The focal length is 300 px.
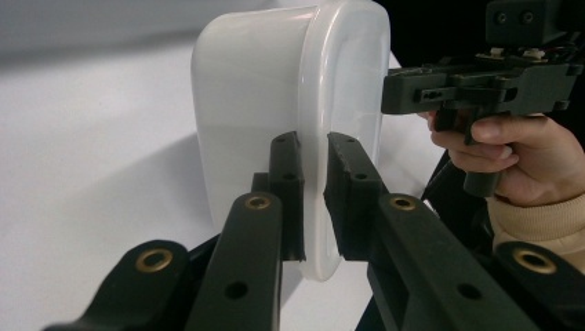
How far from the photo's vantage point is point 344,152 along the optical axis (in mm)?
98

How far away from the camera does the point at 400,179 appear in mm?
366

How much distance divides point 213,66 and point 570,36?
9.17 inches

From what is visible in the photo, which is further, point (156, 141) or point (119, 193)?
point (156, 141)

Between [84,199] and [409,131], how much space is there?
0.401 meters

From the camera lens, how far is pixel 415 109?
191mm

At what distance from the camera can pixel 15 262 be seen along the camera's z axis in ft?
0.405

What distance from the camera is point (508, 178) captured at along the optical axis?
0.842 ft

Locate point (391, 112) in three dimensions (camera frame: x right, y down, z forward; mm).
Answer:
(65, -35, 196)

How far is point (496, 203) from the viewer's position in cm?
28.5

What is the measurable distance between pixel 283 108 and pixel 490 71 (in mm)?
172

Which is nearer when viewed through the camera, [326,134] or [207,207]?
[326,134]

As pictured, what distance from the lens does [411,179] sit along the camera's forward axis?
15.09 inches

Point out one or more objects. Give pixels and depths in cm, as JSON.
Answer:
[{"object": "container", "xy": [255, 88], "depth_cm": 13.5}]

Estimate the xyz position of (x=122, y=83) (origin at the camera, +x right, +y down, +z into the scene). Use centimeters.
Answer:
(-10.4, -5.0, 18.2)

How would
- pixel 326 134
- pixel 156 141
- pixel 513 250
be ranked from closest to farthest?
pixel 513 250 → pixel 326 134 → pixel 156 141

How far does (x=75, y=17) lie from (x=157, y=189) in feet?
0.379

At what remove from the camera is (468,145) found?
213 mm
